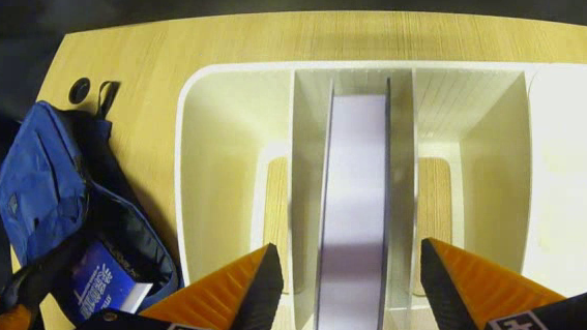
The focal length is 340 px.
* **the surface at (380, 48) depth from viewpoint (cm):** 38.7
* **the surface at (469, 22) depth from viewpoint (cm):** 36.6
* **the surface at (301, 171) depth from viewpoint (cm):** 22.4
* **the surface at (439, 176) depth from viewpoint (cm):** 33.2
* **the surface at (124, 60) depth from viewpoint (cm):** 46.9
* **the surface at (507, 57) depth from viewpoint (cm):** 34.7
